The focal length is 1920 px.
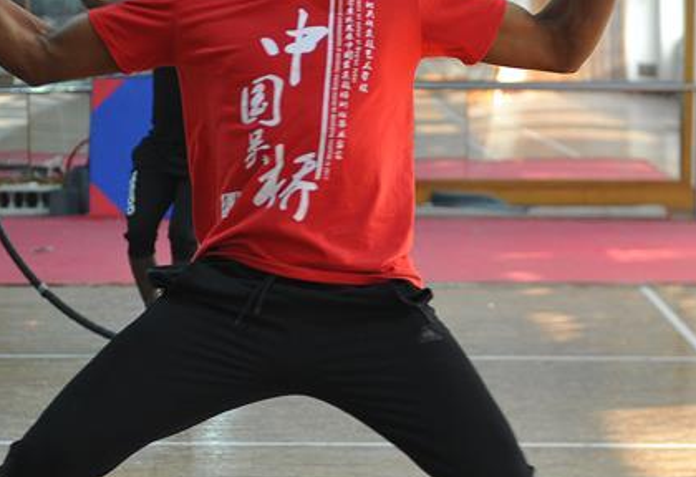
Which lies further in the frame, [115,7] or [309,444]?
[309,444]

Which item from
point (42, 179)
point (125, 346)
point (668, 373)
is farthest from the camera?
point (42, 179)

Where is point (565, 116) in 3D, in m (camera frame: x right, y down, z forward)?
(1.69, -0.95, 14.97)

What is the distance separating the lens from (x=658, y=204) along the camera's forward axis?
1502 centimetres

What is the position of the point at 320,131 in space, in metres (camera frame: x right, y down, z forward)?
(-0.05, -0.19, 3.49)

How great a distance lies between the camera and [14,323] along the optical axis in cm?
958

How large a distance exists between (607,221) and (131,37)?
11.0 meters

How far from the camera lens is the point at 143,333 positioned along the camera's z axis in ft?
11.4

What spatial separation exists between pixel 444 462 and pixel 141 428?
552mm

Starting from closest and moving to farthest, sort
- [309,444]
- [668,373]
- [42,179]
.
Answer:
[309,444] < [668,373] < [42,179]

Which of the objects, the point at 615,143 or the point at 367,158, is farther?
the point at 615,143

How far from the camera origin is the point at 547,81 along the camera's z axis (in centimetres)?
1464

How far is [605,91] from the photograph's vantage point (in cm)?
1501

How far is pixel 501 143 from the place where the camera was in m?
15.0

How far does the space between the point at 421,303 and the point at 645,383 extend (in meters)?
4.84

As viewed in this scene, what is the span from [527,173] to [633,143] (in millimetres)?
860

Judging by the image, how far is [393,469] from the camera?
21.5 ft

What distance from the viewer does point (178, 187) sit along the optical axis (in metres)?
7.51

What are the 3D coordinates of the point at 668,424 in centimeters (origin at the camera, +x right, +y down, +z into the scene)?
(123, 72, 742)

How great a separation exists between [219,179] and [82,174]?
35.6 feet

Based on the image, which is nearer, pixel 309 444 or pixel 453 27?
pixel 453 27

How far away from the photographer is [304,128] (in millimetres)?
3480

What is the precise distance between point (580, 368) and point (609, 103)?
22.2 feet
